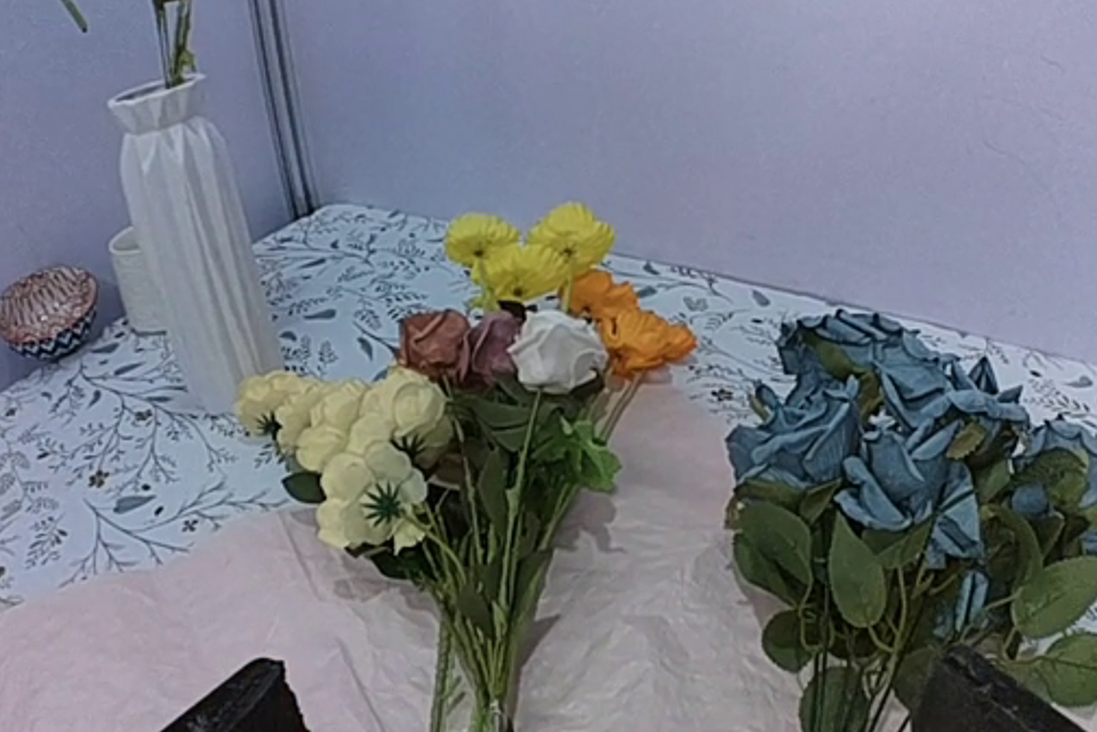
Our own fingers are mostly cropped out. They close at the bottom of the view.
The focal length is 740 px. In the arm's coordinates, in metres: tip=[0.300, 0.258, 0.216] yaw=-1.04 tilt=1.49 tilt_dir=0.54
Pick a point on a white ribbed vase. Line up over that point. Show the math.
White ribbed vase: at (177, 177)
Where the gripper would land: below the image
Offset right in the image ≈ -0.270 m
Offset up in the image ≈ 0.350 m
Image right, in the arm's axes = (cos(yaw), sin(yaw)) = (cos(-1.04), sin(-1.04)) = (0.506, -0.862)
Image up, in the arm's axes = (-sin(yaw), cos(yaw)) = (0.862, 0.506)
Move = offset right × image right + offset up × image up = -0.270 × (0.506, -0.862) + 0.350 × (0.862, 0.506) = (0.165, 0.410) m
Target = tip + move = (0.300, 0.258) + (0.165, 0.410) = (0.465, 0.668) m
Length of the move = √(0.165² + 0.410²) = 0.442 m
Already lined up (within 0.02 m)? 0.442 ≥ 0.02, so no
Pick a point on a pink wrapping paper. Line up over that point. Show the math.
Pink wrapping paper: at (656, 720)
Where the gripper would land: below the image
Offset right in the image ≈ 0.010 m
Offset up in the image ≈ 0.111 m
Image right, in the arm's axes = (cos(yaw), sin(yaw)) = (cos(-1.04), sin(-1.04)) = (0.506, -0.862)
Image up, in the arm's axes = (-sin(yaw), cos(yaw)) = (0.862, 0.506)
Move = offset right × image right + offset up × image up = 0.010 × (0.506, -0.862) + 0.111 × (0.862, 0.506) = (0.101, 0.048) m
Target = tip + move = (0.300, 0.258) + (0.101, 0.048) = (0.401, 0.306) m
Length of the move = √(0.101² + 0.048²) = 0.112 m
Already lined up (within 0.02 m)? 0.112 ≥ 0.02, so no
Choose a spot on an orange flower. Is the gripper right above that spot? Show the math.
Orange flower: at (643, 340)
Where the gripper would land: below the image
Offset right in the image ≈ 0.017 m
Offset up in the image ≈ 0.379 m
Image right, in the arm's axes = (cos(yaw), sin(yaw)) = (cos(-1.04), sin(-1.04)) = (0.506, -0.862)
Image up, in the arm's axes = (-sin(yaw), cos(yaw)) = (0.862, 0.506)
Move = offset right × image right + offset up × image up = 0.017 × (0.506, -0.862) + 0.379 × (0.862, 0.506) = (0.335, 0.177) m
Target = tip + move = (0.300, 0.258) + (0.335, 0.177) = (0.635, 0.435) m
Length of the move = √(0.335² + 0.177²) = 0.379 m
Lined up (within 0.02 m)? 0.379 ≥ 0.02, so no
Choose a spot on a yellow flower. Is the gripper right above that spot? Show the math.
Yellow flower: at (477, 236)
Where the gripper would land: below the image
Offset right in the image ≈ -0.088 m
Offset up in the image ≈ 0.397 m
Image right, in the arm's axes = (cos(yaw), sin(yaw)) = (cos(-1.04), sin(-1.04)) = (0.506, -0.862)
Image up, in the arm's axes = (-sin(yaw), cos(yaw)) = (0.862, 0.506)
Move = offset right × image right + offset up × image up = -0.088 × (0.506, -0.862) + 0.397 × (0.862, 0.506) = (0.298, 0.277) m
Target = tip + move = (0.300, 0.258) + (0.298, 0.277) = (0.598, 0.535) m
Length of the move = √(0.298² + 0.277²) = 0.407 m
Lined up (within 0.02 m)? 0.407 ≥ 0.02, so no
